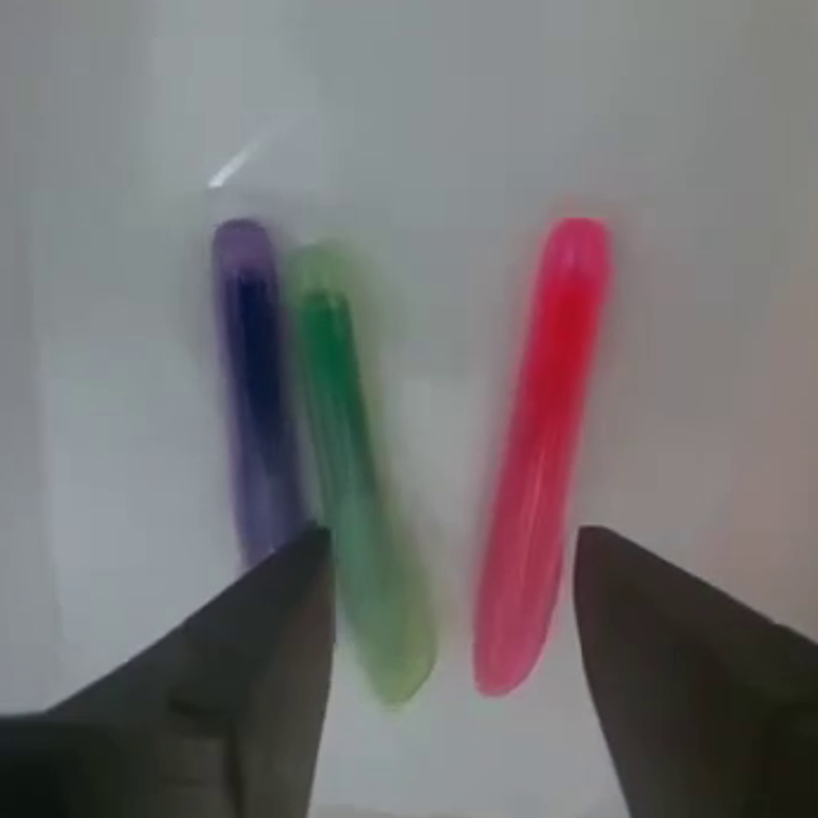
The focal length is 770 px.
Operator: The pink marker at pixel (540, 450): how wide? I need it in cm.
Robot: 1.2 cm
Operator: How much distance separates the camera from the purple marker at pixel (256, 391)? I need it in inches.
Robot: 5.1 in
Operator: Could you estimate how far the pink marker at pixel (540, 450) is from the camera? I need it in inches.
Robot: 5.2 in
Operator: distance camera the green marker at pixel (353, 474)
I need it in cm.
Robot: 13.5 cm
